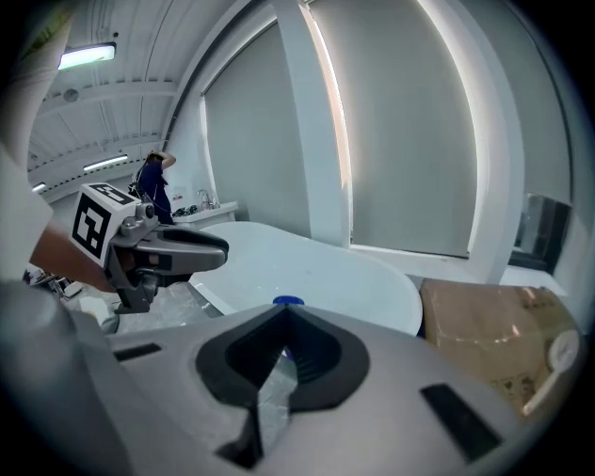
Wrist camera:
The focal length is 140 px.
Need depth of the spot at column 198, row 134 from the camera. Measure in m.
Around 1.408 meters
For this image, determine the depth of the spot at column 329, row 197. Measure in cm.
Around 75.1 centimeters
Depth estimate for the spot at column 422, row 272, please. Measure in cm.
Around 60.7 centimeters
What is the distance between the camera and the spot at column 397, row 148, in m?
Around 0.594 meters
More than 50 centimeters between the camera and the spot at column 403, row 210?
Yes
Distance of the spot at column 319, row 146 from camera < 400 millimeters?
No
